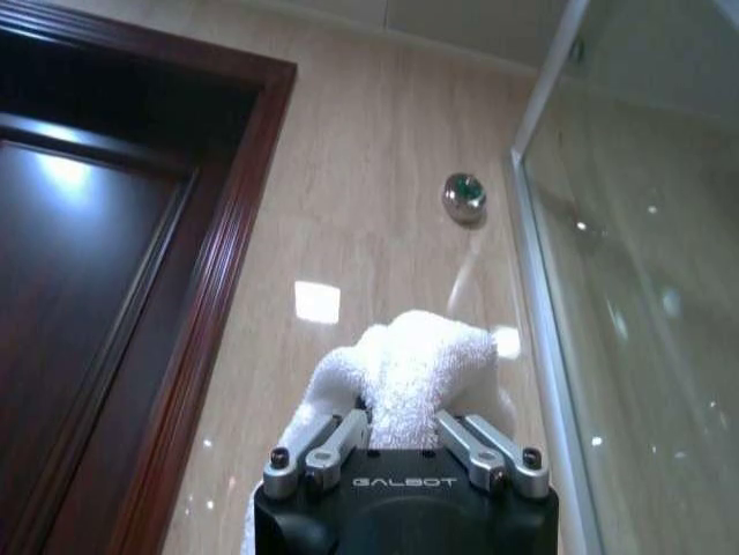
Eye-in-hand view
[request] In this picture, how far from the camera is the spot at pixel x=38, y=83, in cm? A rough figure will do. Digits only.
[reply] 86
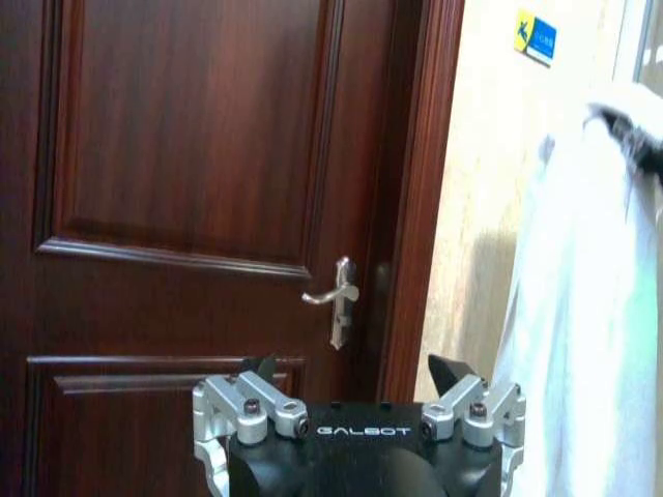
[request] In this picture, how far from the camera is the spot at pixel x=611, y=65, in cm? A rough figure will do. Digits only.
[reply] 84
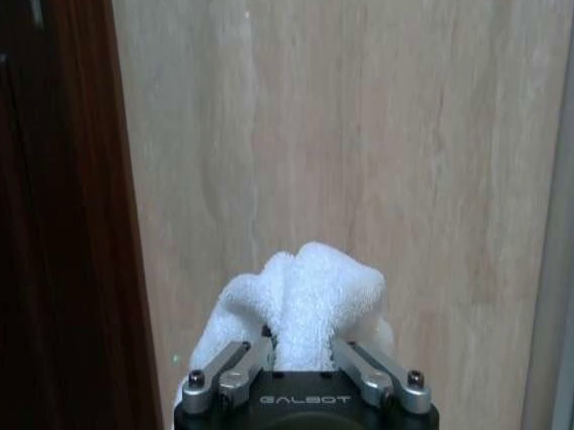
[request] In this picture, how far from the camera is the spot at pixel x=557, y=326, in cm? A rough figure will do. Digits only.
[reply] 38
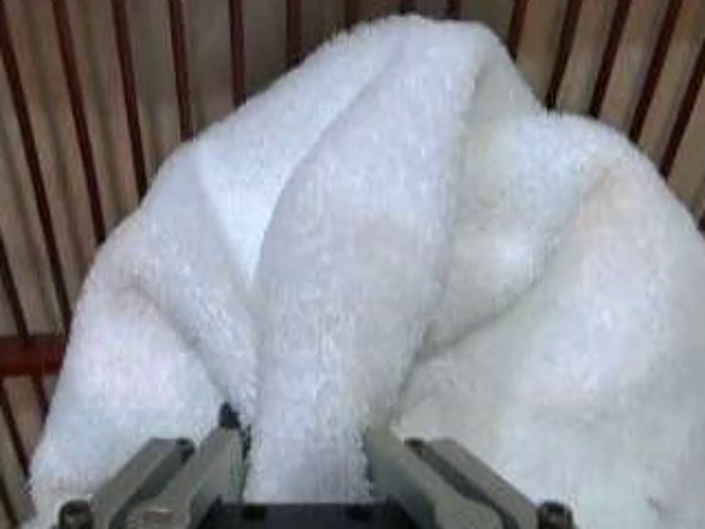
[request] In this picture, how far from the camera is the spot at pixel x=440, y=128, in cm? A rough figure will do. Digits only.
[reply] 20
